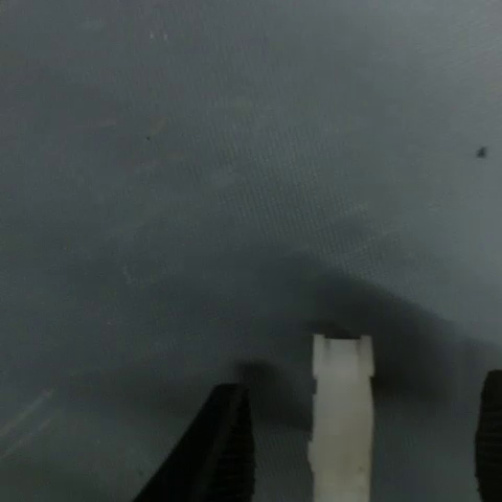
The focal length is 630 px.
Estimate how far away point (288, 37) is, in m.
0.113
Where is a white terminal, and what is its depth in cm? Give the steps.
Pixel: (340, 447)
Opposite edges: (313, 418), (372, 419)
Size in pixels = √((372 − 313)² + (419 − 418)²) = 59 px
Physical size ≈ 1.2 cm
Distance from the camera = focal length × physical size / size in pixels = 630 × 1.2 / 59 = 12.8 cm
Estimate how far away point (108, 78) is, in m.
0.115
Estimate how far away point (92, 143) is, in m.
0.119
